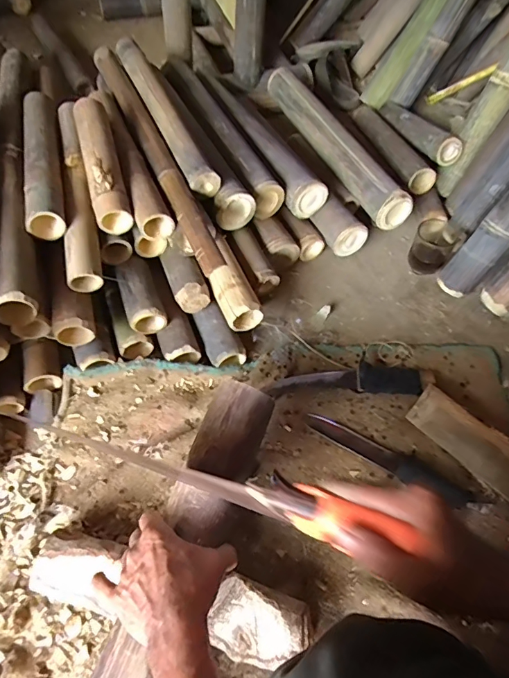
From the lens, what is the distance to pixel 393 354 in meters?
0.75

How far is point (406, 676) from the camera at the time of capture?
0.718ft

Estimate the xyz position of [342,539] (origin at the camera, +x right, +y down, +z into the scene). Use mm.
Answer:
(68, 155, 338)

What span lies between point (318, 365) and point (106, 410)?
34.8cm

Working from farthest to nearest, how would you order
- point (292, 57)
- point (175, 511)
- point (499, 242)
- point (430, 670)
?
point (292, 57) > point (499, 242) > point (175, 511) > point (430, 670)

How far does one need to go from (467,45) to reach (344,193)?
597mm

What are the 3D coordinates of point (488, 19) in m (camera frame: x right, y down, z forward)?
(0.579, -0.792, 1.083)

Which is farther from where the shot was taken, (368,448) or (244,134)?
(244,134)

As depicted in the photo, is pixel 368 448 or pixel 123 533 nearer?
pixel 123 533

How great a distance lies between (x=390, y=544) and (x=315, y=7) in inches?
57.98

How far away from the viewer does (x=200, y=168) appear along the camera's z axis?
2.299 ft

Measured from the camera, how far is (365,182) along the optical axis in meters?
0.84

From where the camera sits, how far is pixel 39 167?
0.66 m

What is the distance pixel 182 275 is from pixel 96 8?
4.493 ft

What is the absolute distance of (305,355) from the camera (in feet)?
2.43

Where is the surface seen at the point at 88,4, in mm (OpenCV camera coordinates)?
(-575, -1159, 1517)

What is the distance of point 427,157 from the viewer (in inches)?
36.58

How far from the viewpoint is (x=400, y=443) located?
2.193 ft

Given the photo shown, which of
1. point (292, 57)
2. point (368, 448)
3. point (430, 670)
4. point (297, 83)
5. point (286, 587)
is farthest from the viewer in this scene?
point (292, 57)

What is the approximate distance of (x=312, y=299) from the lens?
2.712 ft

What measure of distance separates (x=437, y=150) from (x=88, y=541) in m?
0.93

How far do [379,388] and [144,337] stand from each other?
39.0 centimetres
